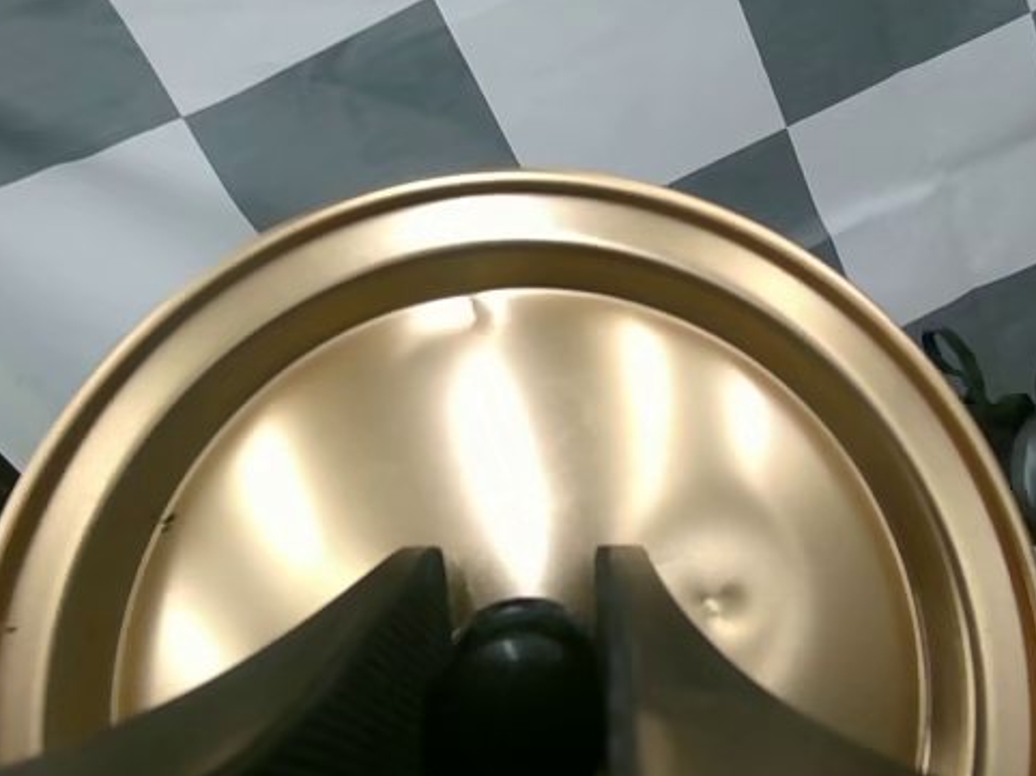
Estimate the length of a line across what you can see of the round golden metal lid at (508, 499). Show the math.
Actual span ≈ 16.1 cm
Opposite edges: (38, 455), (1029, 549)
Span in pixels = √((1029 − 38)² + (549 − 455)²) = 995 px
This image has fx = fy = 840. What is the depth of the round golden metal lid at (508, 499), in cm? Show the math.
Depth = focal length × actual span / span in pixels = 840 × 16.1 / 995 = 13.6 cm
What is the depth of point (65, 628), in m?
0.132
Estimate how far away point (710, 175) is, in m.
0.525
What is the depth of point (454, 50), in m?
0.484
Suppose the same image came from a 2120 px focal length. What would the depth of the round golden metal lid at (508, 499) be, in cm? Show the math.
Depth = focal length × actual span / span in pixels = 2120 × 16.1 / 995 = 34.3 cm
